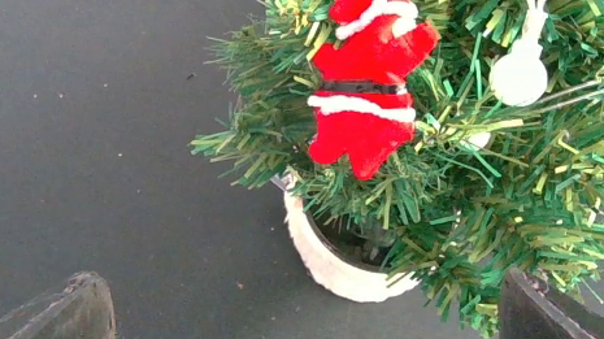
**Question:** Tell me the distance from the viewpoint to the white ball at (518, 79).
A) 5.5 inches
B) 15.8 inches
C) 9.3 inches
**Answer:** A

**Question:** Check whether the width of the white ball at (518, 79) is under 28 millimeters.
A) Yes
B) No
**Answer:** A

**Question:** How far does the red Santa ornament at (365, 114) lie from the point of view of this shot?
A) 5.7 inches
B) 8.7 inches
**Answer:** A

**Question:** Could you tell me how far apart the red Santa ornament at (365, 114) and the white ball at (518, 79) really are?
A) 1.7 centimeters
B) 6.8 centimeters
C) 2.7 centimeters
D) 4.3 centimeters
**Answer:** D

